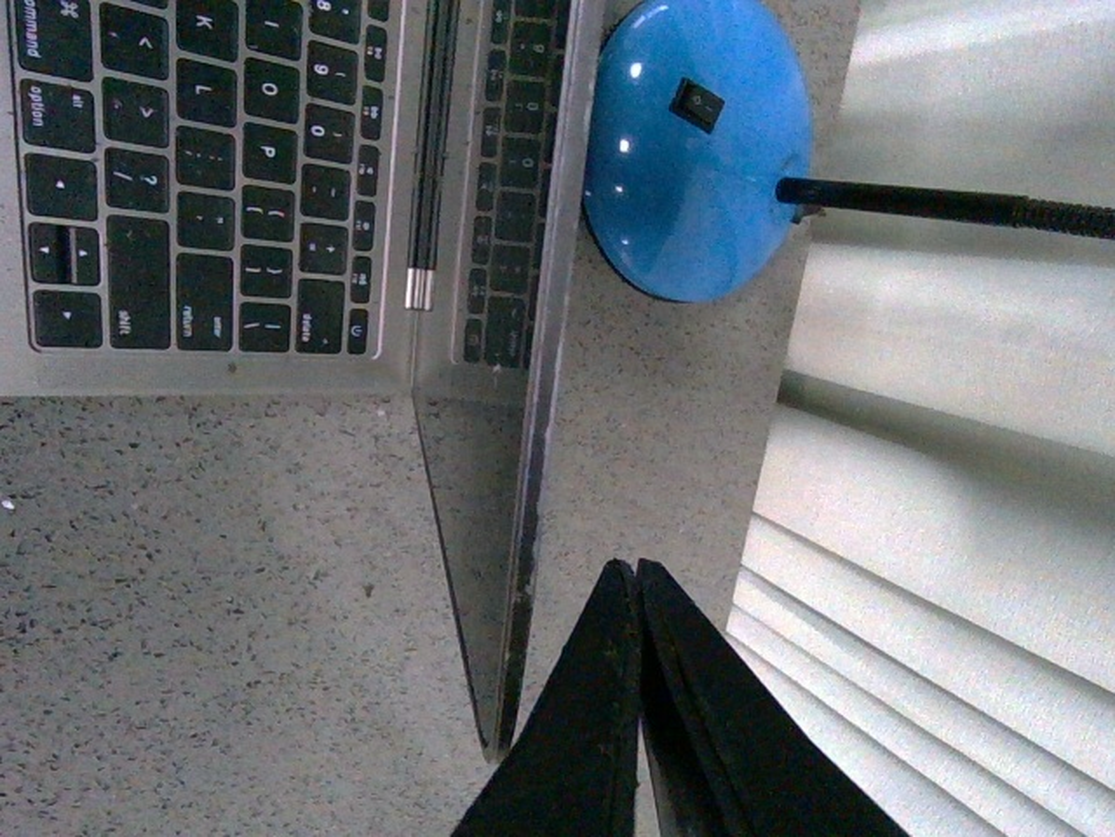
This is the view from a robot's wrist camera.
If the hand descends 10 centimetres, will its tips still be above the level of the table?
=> yes
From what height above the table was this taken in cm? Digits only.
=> 26.0
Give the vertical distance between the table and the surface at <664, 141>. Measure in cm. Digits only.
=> 2.2
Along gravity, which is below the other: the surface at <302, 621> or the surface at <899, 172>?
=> surface at <302, 621>
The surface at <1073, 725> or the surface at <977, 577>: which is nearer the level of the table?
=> surface at <977, 577>
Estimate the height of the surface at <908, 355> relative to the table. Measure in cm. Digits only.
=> 7.3
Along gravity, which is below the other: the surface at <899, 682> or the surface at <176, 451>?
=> surface at <176, 451>
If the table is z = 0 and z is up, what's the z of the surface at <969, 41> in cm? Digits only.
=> 6.4
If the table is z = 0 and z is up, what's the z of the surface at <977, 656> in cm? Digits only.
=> 14.7
